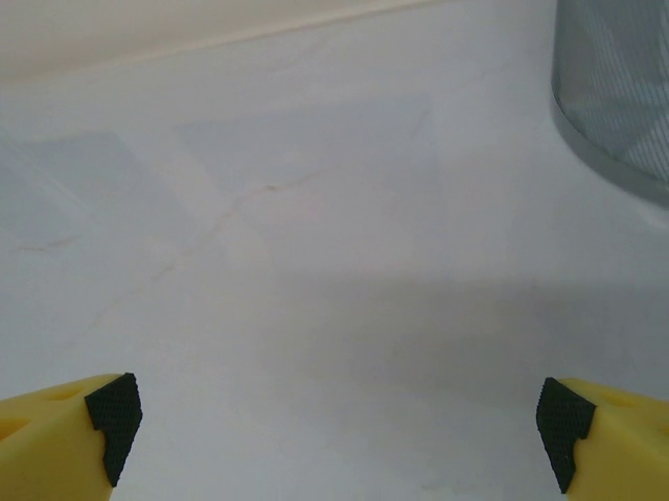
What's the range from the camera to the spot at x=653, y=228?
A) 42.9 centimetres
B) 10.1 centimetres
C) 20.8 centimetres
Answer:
C
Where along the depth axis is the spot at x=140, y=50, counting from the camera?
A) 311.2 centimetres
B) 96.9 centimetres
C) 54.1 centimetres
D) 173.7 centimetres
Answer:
C
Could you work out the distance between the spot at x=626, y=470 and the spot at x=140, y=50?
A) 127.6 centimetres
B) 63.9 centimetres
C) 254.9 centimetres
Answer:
B
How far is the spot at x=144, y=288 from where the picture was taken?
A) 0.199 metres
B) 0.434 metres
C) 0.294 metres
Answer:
C
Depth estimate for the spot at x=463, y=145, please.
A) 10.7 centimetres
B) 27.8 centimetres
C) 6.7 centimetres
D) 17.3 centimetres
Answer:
B
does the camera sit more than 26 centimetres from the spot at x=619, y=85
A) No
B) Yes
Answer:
A
